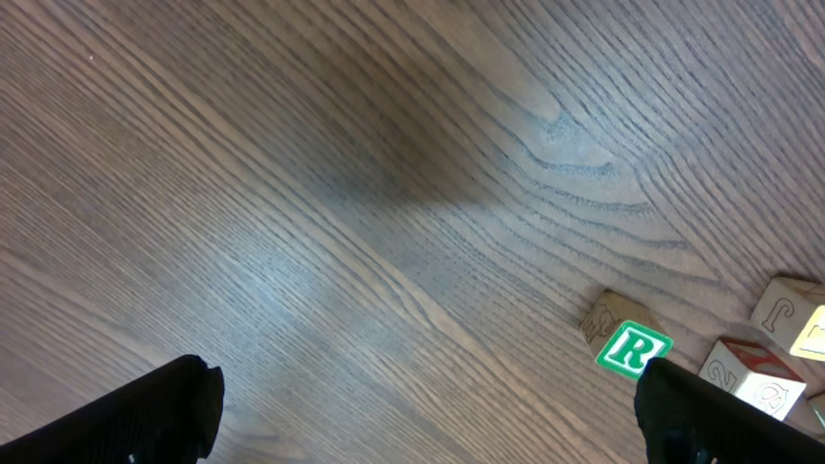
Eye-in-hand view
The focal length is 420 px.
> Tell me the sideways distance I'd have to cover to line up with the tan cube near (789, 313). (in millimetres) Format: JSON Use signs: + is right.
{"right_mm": 192}
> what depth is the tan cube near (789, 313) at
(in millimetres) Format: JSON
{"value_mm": 211}
